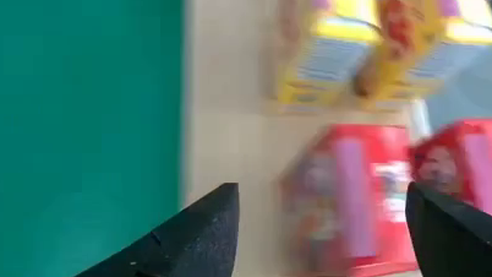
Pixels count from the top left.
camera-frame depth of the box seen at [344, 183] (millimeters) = 181
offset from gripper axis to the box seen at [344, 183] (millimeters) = right 12 / down 29
